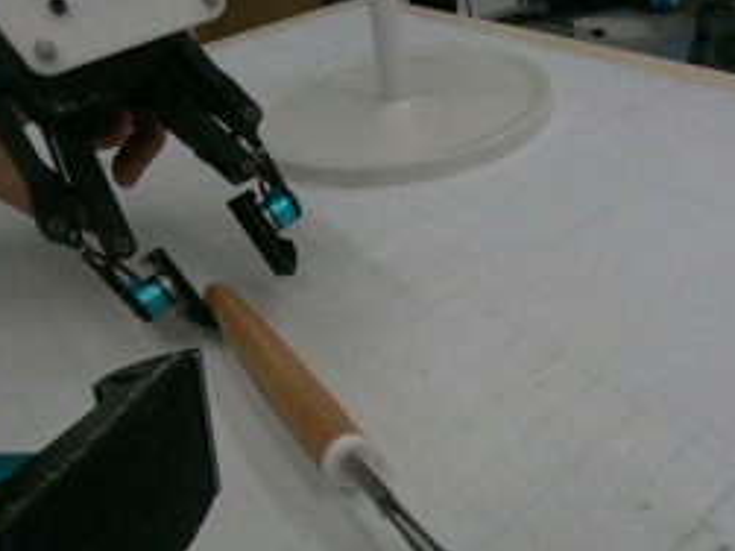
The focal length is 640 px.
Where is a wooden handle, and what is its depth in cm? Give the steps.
Pixel: (317, 423)
Endpoints: (263, 393), (299, 363)
Size in the image = sqrt((299 - 263)**2 + (393 - 363)**2) = 47 px
Real size ~ 1.6 cm
Distance = focal length * real size / size in the image = 640 * 1.6 / 47 = 21.8 cm
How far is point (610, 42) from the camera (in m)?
2.44
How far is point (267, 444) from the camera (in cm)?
22.4
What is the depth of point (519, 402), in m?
0.23
